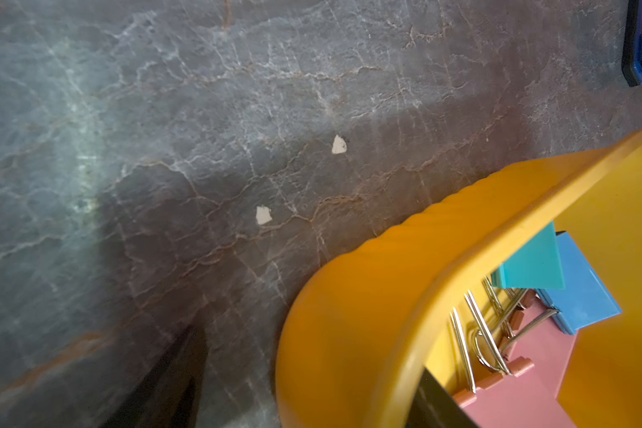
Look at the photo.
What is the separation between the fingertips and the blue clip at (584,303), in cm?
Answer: ~18.6 centimeters
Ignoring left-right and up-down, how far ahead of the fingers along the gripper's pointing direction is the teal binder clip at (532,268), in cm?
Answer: ~4.9 centimeters
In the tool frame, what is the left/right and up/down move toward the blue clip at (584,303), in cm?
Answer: 17.3 centimeters to the right and 4.5 centimeters down
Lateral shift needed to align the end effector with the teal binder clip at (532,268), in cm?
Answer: 12.9 centimeters to the right
